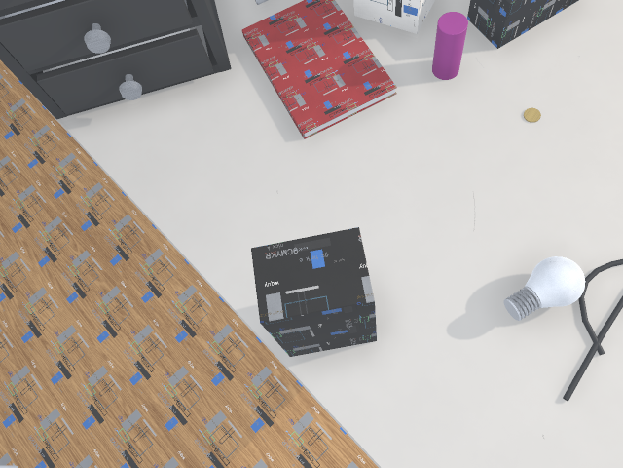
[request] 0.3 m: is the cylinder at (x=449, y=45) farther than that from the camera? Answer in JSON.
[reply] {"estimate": true}
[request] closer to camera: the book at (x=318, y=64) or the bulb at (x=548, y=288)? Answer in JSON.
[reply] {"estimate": "bulb"}
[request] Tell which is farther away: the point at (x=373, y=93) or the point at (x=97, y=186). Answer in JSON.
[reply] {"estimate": "point at (x=97, y=186)"}
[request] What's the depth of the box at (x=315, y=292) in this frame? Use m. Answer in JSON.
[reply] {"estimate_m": 0.450}
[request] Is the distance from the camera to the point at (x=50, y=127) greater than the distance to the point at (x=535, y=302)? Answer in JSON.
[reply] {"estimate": true}
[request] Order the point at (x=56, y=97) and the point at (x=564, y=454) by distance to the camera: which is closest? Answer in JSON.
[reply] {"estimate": "point at (x=564, y=454)"}
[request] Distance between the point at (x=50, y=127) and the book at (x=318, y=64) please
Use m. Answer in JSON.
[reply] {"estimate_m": 1.457}
